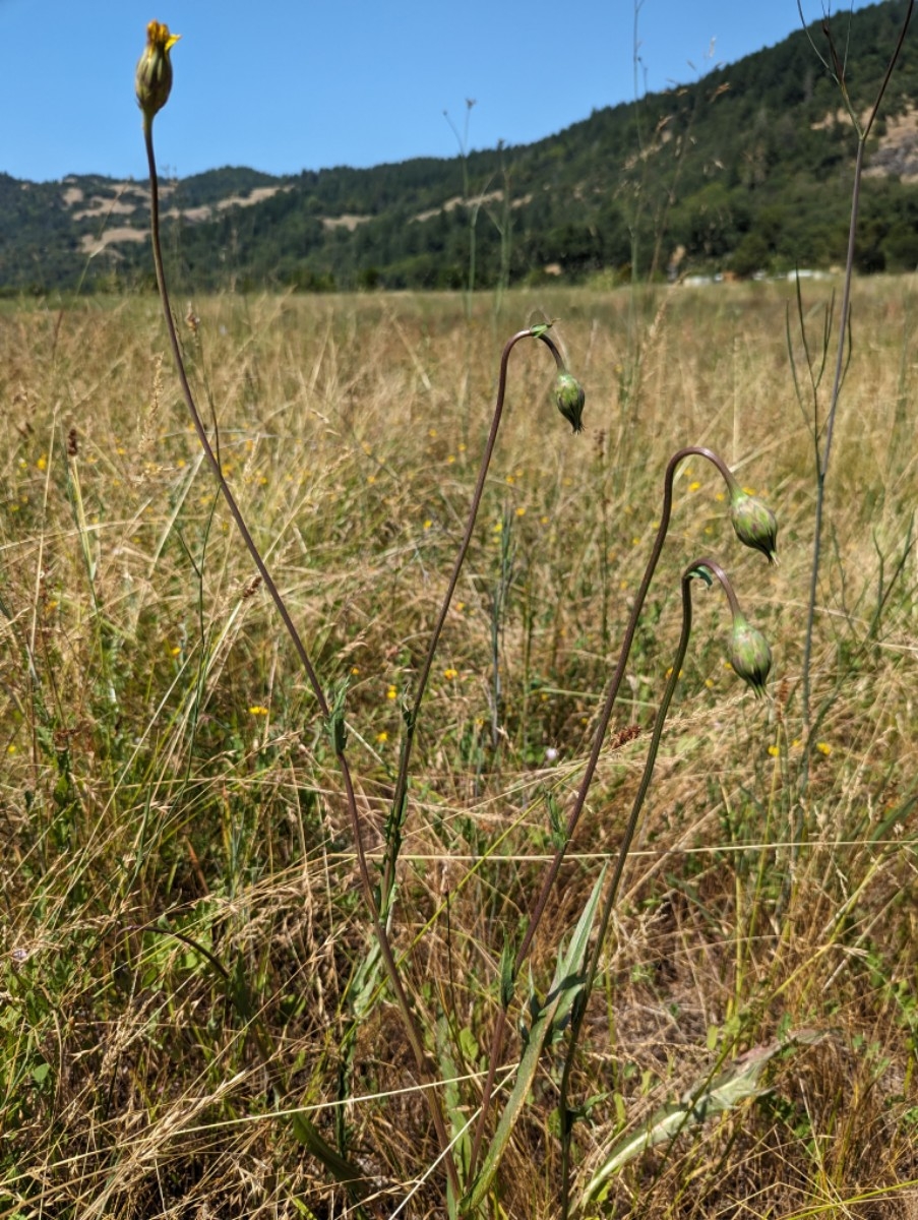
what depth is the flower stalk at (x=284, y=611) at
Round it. around 14 inches
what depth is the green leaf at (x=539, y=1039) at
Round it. around 13 inches
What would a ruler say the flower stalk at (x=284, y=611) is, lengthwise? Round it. around 14 inches
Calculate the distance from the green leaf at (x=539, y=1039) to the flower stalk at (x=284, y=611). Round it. around 6 inches
